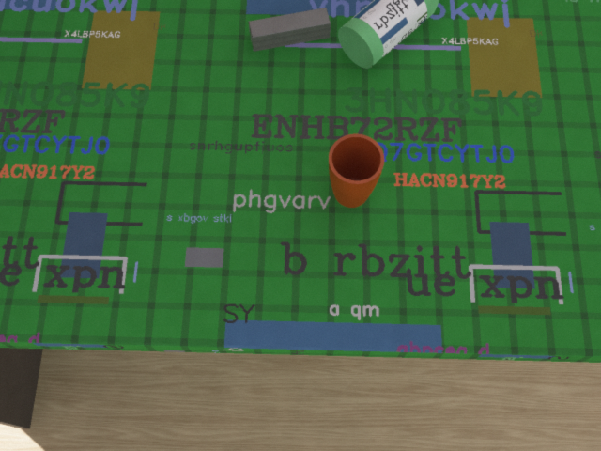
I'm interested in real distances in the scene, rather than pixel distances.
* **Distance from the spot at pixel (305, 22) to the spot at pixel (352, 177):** 17.1 cm
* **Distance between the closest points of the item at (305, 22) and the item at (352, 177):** 15.5 cm
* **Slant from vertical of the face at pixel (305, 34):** 0°
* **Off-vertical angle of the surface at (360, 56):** 0°
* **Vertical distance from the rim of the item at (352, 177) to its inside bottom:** 6.8 cm
